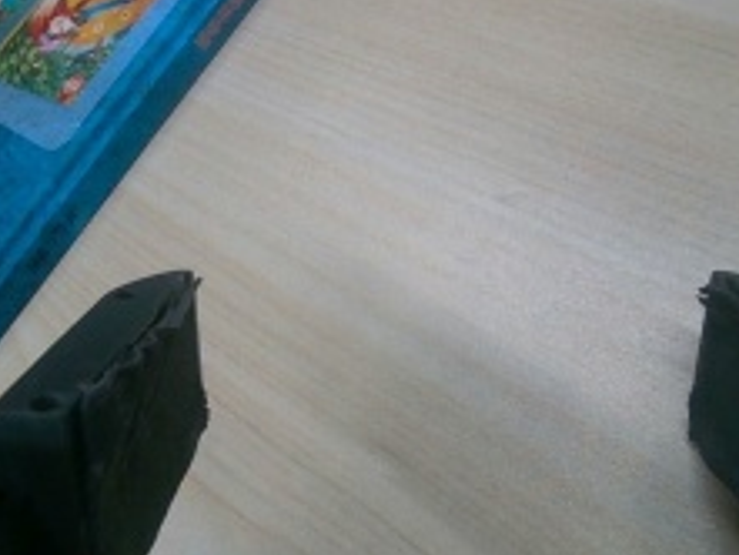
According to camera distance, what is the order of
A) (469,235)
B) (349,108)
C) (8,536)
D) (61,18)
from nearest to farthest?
(8,536) → (469,235) → (349,108) → (61,18)

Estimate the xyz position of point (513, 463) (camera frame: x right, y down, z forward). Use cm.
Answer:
(2.2, 2.8, 11.2)

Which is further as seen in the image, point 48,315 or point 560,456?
point 48,315

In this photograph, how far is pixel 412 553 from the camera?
11.2 cm

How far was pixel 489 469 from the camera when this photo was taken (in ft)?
0.370

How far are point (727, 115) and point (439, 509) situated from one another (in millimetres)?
82

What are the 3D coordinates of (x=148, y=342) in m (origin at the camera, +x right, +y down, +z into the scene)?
(-0.024, 0.007, 0.078)

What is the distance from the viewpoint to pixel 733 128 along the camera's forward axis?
12.1 cm

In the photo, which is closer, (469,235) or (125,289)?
(125,289)

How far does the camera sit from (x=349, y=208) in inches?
5.61

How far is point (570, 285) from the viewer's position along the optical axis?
4.74 inches

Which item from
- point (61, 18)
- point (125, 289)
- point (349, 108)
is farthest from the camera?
point (61, 18)

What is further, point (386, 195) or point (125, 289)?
point (386, 195)

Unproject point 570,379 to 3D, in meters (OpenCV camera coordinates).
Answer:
(0.032, 0.016, 0.114)

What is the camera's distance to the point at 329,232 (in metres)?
0.142

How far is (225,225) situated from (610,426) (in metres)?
0.085

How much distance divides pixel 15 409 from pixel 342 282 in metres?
0.077

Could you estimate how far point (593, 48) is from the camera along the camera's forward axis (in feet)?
0.451

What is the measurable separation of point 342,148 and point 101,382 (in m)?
0.091

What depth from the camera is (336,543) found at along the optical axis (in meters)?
0.116

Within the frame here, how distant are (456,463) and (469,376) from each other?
0.047 feet

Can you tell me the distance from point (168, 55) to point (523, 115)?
3.39 inches

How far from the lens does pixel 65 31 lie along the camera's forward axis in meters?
0.187
